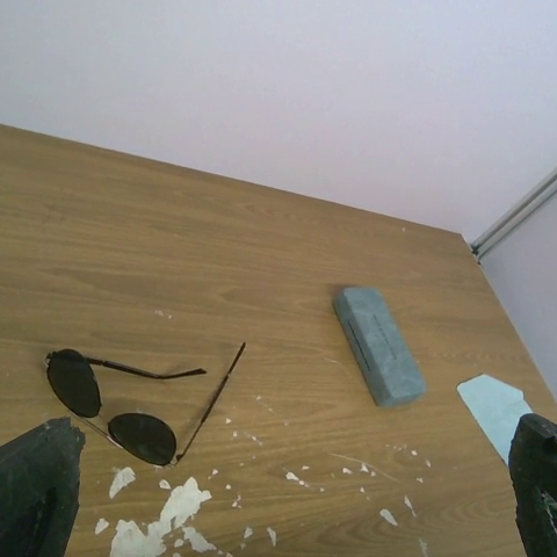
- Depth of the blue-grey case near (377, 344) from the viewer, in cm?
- 57.4 centimeters
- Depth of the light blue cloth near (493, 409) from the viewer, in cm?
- 65.7 centimeters
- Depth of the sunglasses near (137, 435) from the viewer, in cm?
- 38.1 centimeters
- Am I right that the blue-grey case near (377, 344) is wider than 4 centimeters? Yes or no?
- yes
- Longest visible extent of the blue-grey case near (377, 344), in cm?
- 16.5 centimeters
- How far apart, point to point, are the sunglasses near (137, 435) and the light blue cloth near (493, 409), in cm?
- 50.8 centimeters
